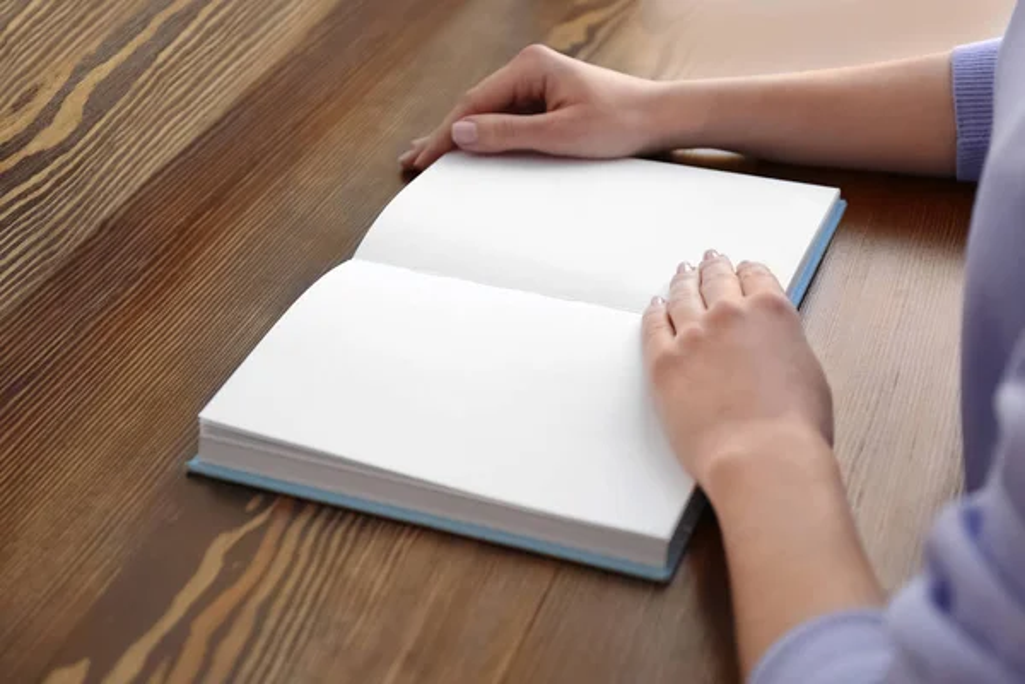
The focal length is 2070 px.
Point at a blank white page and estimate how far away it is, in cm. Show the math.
Pixel: (465, 395)
Edge pixels: (260, 344), (691, 481)
Size in the image = √((691 - 260)² + (481 - 344)²) = 452 px
True size ≈ 19.5 cm
Distance = focal length · true size / size in the image = 2070 · 19.5 / 452 = 89.3 cm
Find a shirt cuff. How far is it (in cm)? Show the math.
Pixel: (972, 103)
Edge pixels: (969, 180), (976, 43)
Size in the image = √((976 - 969)² + (180 - 43)²) = 137 px
True size ≈ 6.9 cm
Distance = focal length · true size / size in the image = 2070 · 6.9 / 137 = 104.3 cm
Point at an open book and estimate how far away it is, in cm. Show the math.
Pixel: (503, 353)
Edge pixels: (195, 471), (841, 204)
Size in the image = √((841 - 195)² + (471 - 204)²) = 699 px
True size ≈ 30.8 cm
Distance = focal length · true size / size in the image = 2070 · 30.8 / 699 = 91.2 cm
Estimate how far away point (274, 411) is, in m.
0.888
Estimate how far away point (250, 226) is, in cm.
104.3
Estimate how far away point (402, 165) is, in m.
1.086
